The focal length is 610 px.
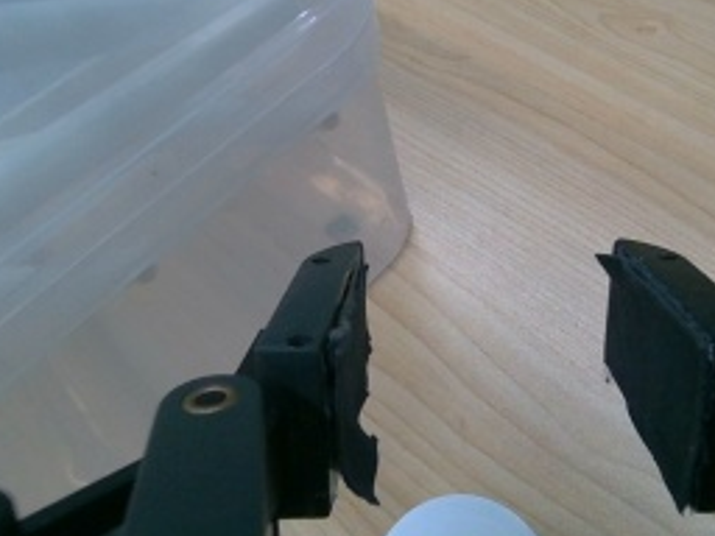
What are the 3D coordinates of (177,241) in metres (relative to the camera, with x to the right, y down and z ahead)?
(-0.040, -0.006, 0.144)

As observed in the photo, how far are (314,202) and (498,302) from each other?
7.8 centimetres

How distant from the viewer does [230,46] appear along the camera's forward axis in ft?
0.435

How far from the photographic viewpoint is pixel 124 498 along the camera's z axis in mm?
70

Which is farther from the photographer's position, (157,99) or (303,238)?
(303,238)

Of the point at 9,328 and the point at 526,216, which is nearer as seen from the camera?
the point at 9,328

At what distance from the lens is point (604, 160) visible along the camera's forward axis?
0.770ft

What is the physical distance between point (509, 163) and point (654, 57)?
0.290 ft

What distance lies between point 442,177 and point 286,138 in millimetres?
113

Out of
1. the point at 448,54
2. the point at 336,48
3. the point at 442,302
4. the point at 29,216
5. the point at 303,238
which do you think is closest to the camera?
the point at 29,216

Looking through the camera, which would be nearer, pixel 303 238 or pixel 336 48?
pixel 336 48

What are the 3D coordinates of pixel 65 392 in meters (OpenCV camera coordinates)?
(-0.103, 0.044, 0.234)

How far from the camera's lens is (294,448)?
0.077 meters

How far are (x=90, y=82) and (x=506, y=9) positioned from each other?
0.229 meters

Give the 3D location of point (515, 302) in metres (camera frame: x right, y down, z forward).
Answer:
(0.057, 0.012, 0.213)

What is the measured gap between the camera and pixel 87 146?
125 mm

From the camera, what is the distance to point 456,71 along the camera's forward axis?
0.279 m

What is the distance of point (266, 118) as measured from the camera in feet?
0.472

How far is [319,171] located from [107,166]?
0.062 metres

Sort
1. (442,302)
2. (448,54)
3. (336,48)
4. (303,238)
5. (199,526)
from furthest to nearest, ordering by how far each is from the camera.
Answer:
1. (448,54)
2. (442,302)
3. (303,238)
4. (336,48)
5. (199,526)

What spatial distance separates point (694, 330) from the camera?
2.74 inches

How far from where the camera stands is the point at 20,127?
0.122 m

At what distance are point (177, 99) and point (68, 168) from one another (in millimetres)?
25
